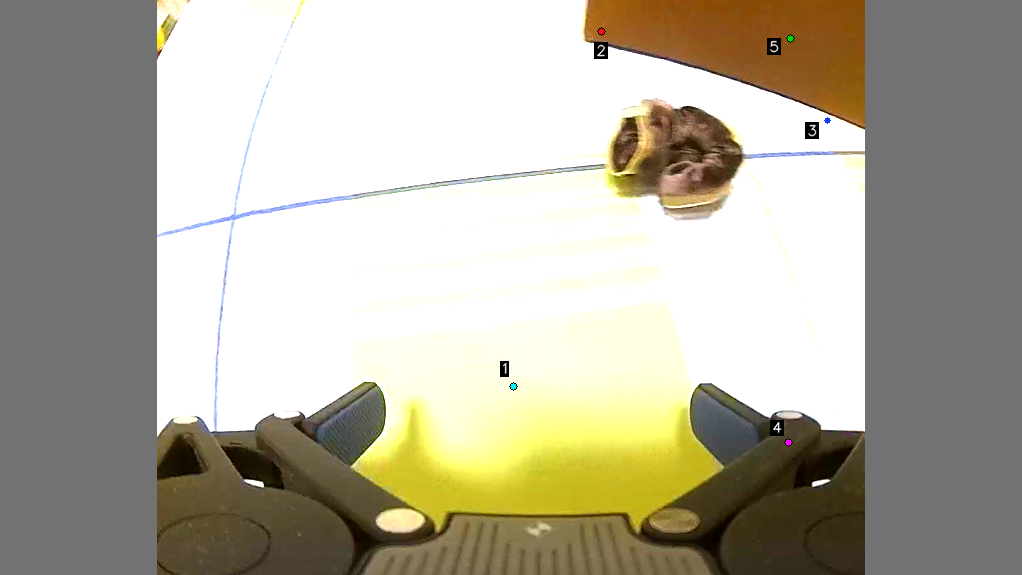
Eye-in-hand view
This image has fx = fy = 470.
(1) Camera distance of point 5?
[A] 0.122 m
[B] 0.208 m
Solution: B
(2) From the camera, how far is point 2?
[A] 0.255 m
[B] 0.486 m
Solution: A
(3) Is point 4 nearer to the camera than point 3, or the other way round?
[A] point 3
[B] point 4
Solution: B
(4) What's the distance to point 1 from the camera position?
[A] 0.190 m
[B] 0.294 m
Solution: A
